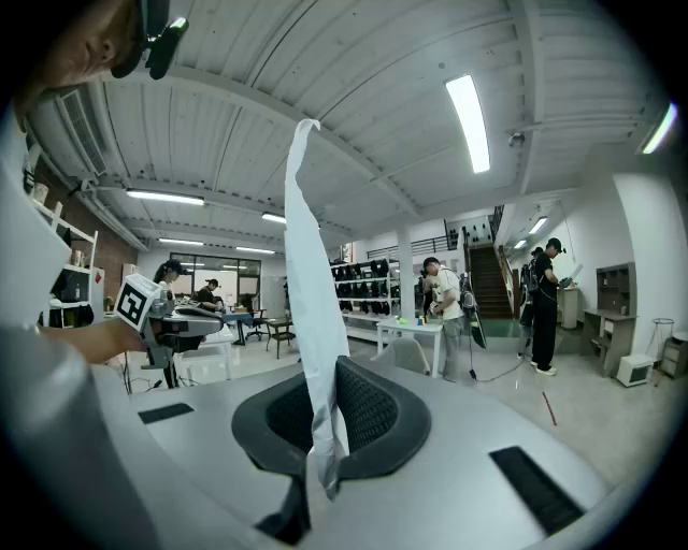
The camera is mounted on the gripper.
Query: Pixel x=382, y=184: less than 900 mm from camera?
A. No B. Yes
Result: A
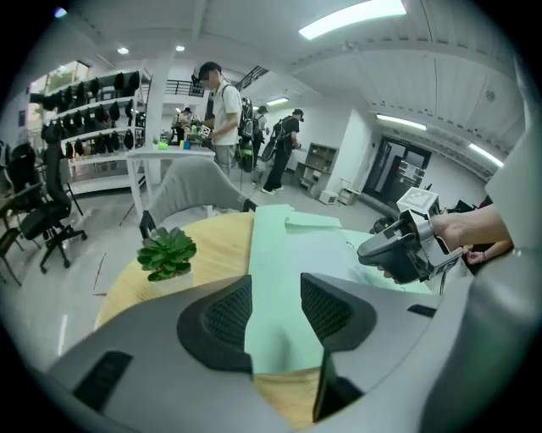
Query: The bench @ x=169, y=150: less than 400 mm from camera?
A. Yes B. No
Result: B
